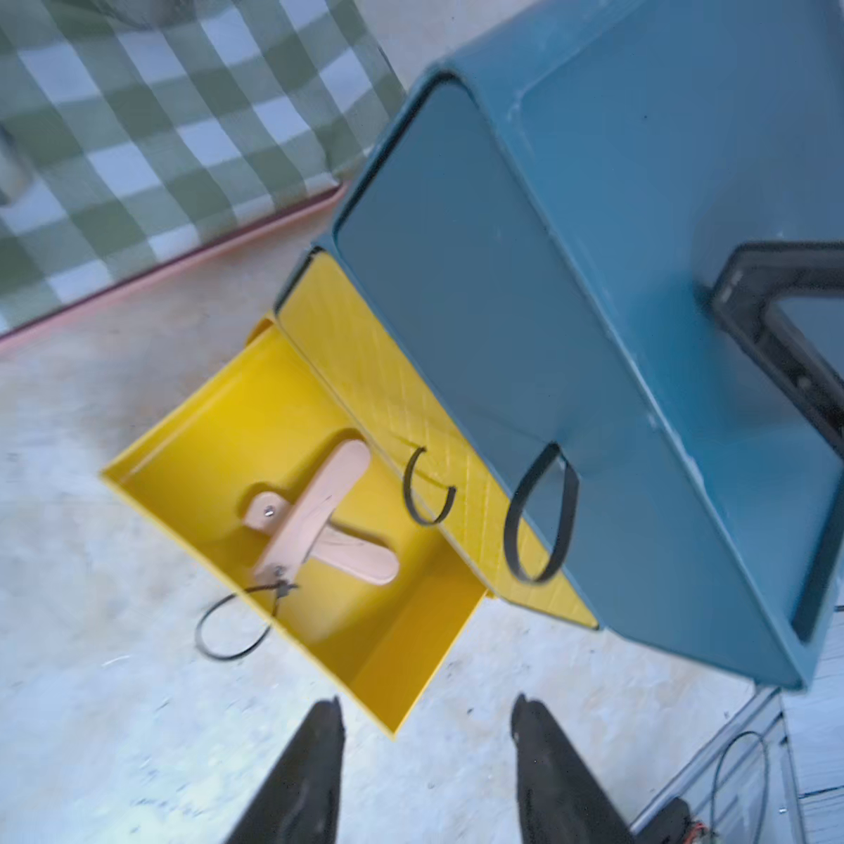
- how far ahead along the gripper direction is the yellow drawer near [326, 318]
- Roughly 0.122 m
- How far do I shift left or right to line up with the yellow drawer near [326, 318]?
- Left by 0.034 m
